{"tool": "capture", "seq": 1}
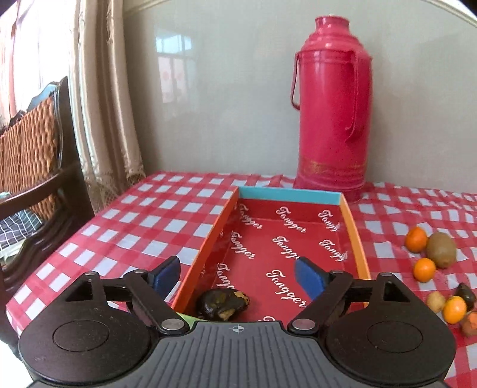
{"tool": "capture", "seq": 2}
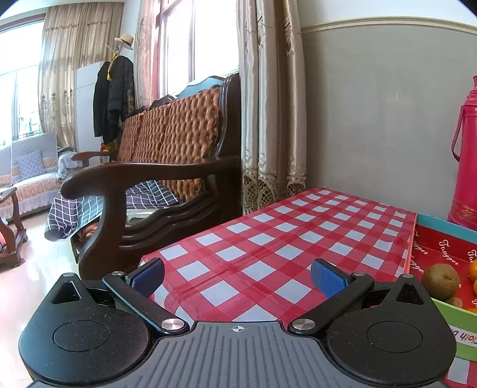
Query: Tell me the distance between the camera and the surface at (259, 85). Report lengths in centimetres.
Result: I'd estimate 57.9 cm.
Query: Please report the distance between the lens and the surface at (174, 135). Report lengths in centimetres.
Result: That's 96.8 cm.
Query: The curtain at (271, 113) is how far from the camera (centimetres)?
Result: Roughly 58.7 cm from the viewpoint.
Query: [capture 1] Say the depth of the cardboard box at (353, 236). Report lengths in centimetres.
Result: It's about 23.2 cm away.
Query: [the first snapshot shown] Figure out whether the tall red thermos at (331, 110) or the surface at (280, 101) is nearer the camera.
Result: It's the tall red thermos at (331, 110).
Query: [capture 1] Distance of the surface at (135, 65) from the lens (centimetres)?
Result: Maybe 50.9 cm.
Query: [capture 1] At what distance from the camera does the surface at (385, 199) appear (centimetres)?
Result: The surface at (385, 199) sits about 39.1 cm away.
